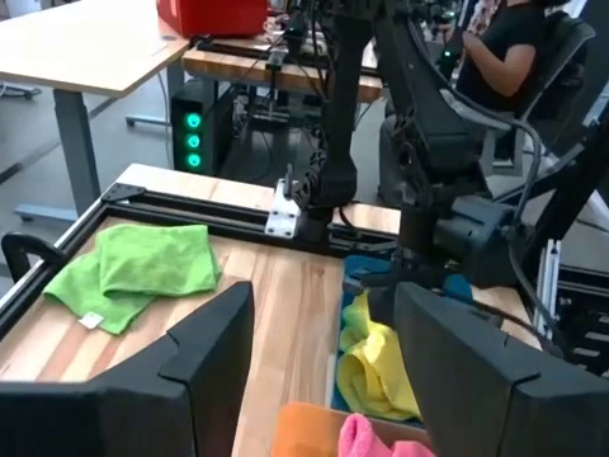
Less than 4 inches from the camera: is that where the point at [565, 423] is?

yep

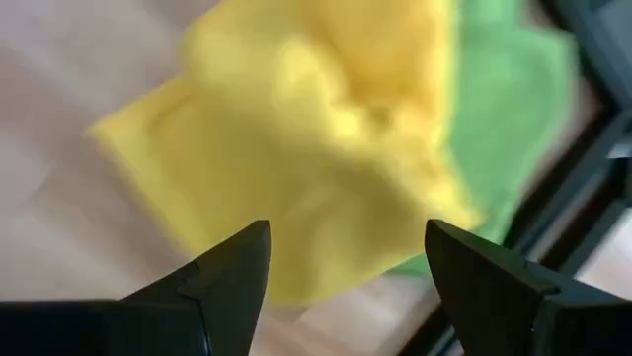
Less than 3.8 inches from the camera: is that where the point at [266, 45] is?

nope

